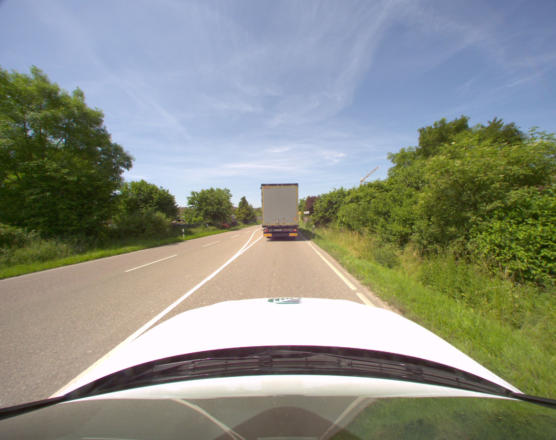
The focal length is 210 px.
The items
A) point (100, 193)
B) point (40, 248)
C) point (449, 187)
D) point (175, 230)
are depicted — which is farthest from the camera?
point (175, 230)

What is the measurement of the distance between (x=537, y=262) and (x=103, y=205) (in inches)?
736

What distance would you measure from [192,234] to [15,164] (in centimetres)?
1382

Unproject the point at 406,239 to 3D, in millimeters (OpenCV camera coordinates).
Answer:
(5504, 904, 9220)

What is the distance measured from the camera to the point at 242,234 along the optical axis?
21.5m

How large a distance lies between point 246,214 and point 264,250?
150ft

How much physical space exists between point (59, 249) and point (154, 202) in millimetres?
9453

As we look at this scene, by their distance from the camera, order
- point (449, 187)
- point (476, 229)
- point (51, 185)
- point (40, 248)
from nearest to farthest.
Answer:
point (476, 229) → point (449, 187) → point (40, 248) → point (51, 185)

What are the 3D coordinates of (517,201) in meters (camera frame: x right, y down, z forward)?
(6.20, -0.44, 5.47)

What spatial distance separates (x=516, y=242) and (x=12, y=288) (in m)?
12.4

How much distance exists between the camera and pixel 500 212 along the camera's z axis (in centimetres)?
539

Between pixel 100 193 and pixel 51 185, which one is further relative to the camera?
pixel 100 193

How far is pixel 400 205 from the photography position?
10.5 metres

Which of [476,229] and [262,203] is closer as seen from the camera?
[476,229]

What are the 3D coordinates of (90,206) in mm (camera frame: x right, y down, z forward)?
(-11601, -734, 12638)

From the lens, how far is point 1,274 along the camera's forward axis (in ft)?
21.7

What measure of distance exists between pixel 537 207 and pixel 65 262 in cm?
1518

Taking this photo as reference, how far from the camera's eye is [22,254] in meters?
8.78

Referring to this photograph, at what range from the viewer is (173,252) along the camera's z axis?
10374mm

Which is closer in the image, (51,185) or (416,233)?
(416,233)

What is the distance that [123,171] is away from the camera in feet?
51.3

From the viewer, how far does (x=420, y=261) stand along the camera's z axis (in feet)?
18.7

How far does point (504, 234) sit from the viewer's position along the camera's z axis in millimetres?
4833
